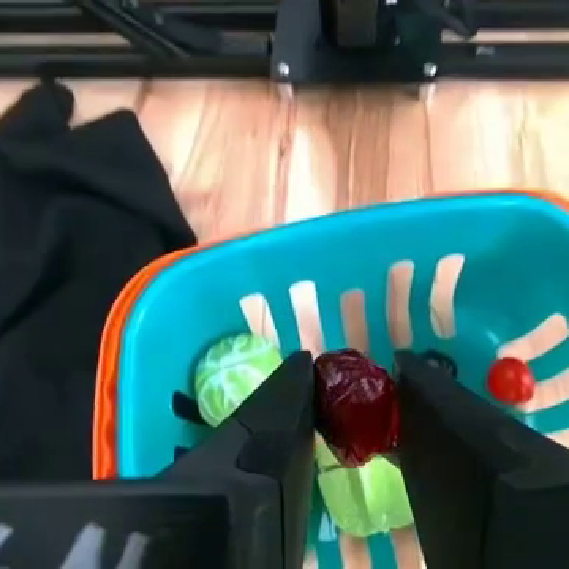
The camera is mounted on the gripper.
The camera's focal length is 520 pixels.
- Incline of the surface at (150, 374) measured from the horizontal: 85 degrees
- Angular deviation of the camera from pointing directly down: 26 degrees
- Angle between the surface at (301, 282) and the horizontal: 84 degrees
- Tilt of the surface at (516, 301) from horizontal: 78 degrees
